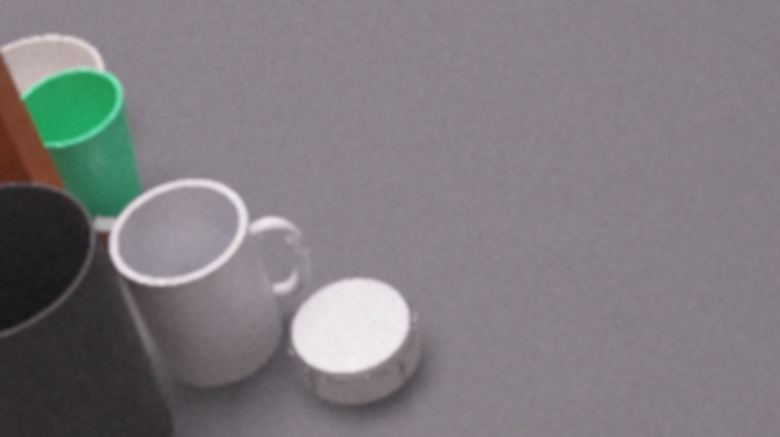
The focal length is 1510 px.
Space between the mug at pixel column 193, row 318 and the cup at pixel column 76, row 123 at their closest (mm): 83
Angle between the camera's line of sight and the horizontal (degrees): 46
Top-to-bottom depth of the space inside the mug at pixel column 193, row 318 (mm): 101
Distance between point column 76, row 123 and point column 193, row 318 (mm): 240
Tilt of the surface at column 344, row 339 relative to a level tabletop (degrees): 0
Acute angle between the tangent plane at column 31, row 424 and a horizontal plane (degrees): 88
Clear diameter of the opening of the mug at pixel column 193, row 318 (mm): 83
